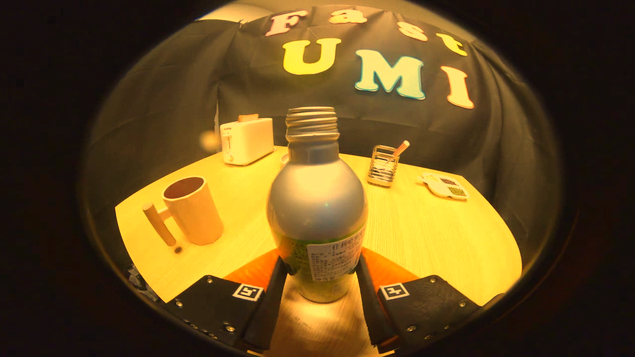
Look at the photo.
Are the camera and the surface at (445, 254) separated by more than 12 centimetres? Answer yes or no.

Yes

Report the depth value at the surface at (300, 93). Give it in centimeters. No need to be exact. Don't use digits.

Sixty-eight centimetres

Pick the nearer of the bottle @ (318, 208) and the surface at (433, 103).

The bottle @ (318, 208)

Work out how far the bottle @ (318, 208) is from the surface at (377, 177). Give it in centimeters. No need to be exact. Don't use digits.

Thirty-six centimetres

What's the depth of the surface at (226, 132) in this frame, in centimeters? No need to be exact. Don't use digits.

Forty-five centimetres

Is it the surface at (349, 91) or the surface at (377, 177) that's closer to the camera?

The surface at (377, 177)

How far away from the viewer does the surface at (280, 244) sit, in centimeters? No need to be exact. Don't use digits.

Nine centimetres

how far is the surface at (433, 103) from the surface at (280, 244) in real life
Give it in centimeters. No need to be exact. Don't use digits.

Eighty-one centimetres

